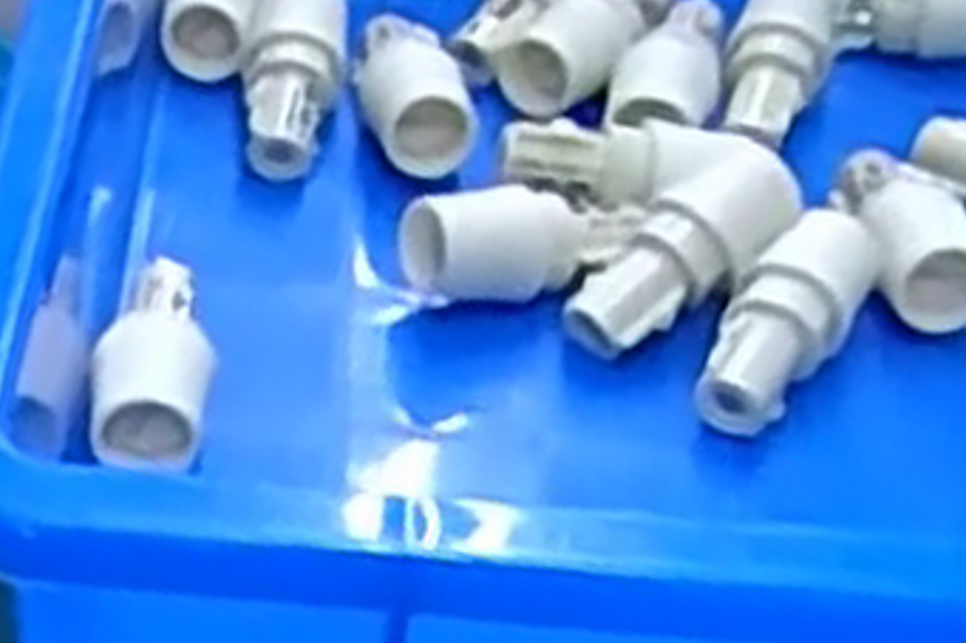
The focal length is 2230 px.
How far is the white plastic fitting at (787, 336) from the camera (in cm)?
42.9
